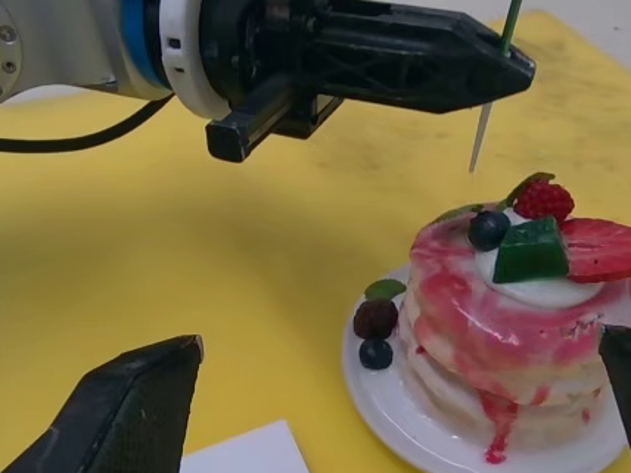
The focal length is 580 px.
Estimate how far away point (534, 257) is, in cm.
18.7
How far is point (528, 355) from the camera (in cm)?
18.8
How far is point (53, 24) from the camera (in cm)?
20.5
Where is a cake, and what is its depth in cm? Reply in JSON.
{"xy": [516, 285], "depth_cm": 19.3}
